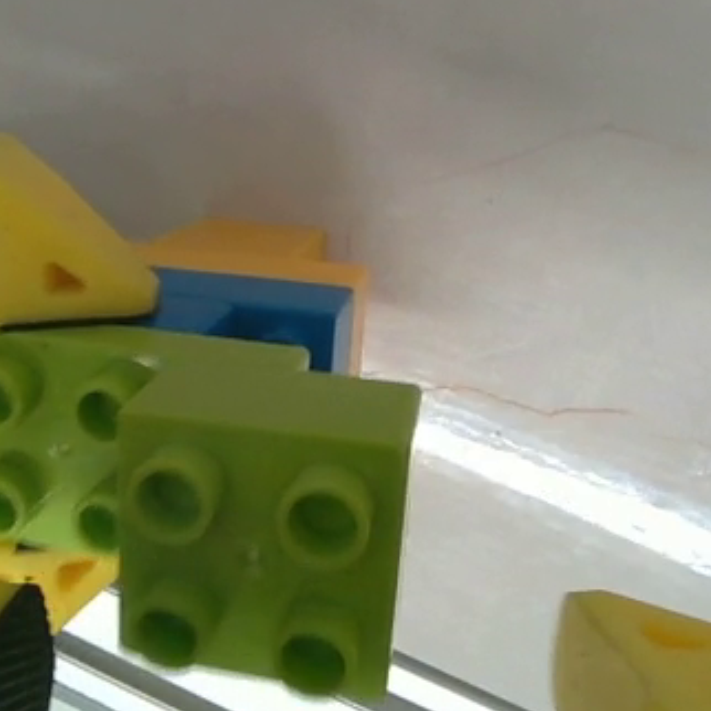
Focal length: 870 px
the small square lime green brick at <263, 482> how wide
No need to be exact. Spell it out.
thirty millimetres

